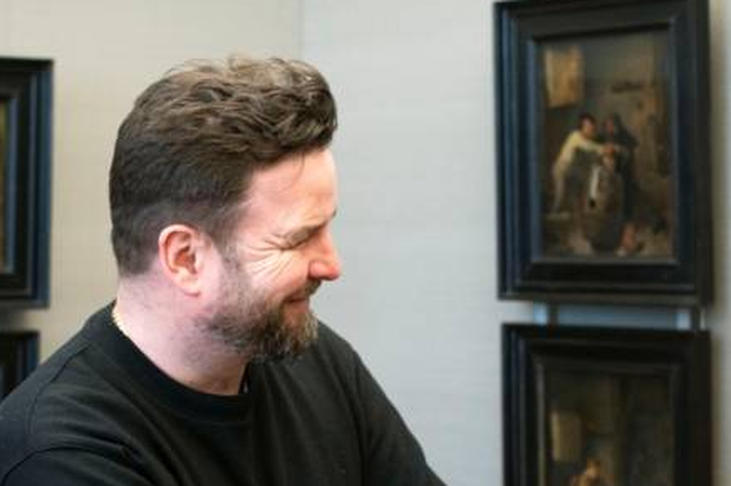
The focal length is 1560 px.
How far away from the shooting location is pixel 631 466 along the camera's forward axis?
5.30 m

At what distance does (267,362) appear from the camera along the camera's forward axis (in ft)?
10.9

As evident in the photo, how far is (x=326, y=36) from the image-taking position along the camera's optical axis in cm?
658

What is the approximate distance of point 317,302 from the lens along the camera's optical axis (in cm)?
659

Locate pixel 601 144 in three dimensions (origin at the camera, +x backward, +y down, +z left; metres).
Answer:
(-5.34, -0.33, -0.80)

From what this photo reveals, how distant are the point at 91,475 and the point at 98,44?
3588mm

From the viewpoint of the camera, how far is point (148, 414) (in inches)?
120

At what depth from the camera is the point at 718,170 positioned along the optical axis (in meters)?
5.21

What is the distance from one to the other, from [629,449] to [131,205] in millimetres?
2680

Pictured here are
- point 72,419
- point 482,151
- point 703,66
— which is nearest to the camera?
point 72,419

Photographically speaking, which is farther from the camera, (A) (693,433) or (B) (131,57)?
(B) (131,57)

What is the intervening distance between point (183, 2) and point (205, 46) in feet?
0.64

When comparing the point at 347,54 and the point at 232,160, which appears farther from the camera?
the point at 347,54

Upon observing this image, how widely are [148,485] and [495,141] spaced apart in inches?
121

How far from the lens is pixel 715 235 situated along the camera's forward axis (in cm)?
519

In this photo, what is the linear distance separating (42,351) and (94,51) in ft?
3.92

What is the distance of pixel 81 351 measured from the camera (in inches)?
122

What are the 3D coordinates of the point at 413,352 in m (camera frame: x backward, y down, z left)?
(-6.21, 0.44, -0.19)

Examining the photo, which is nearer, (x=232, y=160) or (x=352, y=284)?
(x=232, y=160)

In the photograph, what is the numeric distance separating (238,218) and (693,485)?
2.58 metres

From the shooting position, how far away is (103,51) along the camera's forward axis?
6160 mm

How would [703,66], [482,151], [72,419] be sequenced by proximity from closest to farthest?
[72,419] → [703,66] → [482,151]

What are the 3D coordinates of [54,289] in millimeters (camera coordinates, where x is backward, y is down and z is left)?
(-6022, 178, 1205)
